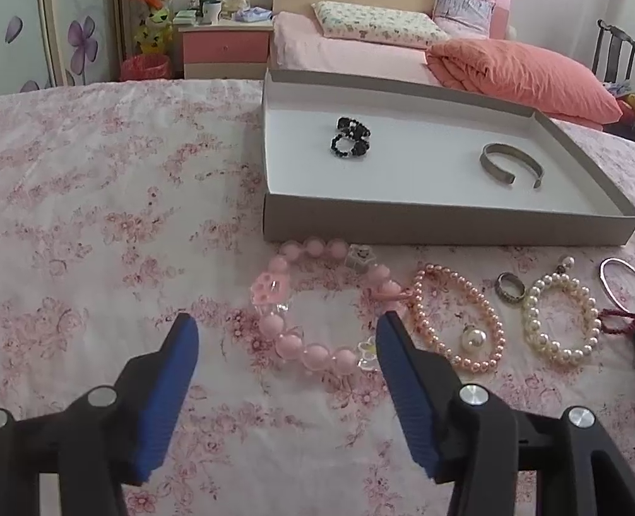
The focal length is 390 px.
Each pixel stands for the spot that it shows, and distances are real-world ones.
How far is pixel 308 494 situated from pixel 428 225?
0.161m

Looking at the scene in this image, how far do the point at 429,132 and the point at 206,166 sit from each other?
0.215m

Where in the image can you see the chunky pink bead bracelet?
(322, 314)

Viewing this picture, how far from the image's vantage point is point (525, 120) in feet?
1.302

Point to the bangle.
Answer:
(628, 282)

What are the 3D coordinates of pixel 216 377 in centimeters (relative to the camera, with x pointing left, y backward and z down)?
(4.4, -16.4, 5.4)

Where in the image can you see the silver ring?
(509, 287)

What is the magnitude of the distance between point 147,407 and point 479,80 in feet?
4.426

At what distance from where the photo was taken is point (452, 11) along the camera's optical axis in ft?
5.887

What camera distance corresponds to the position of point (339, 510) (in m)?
0.130

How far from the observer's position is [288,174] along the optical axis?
274 mm

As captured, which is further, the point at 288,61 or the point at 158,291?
the point at 288,61

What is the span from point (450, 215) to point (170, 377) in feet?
0.608

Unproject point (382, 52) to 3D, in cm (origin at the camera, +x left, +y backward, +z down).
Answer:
(-29.9, -150.5, -88.3)

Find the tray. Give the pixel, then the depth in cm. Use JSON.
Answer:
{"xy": [448, 225], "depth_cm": 22.8}

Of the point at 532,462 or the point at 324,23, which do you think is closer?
the point at 532,462

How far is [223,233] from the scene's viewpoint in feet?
0.743

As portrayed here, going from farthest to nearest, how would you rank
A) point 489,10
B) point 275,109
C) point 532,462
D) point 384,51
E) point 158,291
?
point 489,10, point 384,51, point 275,109, point 158,291, point 532,462

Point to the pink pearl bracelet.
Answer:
[457,320]

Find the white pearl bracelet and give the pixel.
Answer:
[562, 317]

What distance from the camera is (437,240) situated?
0.779ft

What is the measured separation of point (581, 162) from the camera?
0.330 m

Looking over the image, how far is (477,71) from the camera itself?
1122 millimetres
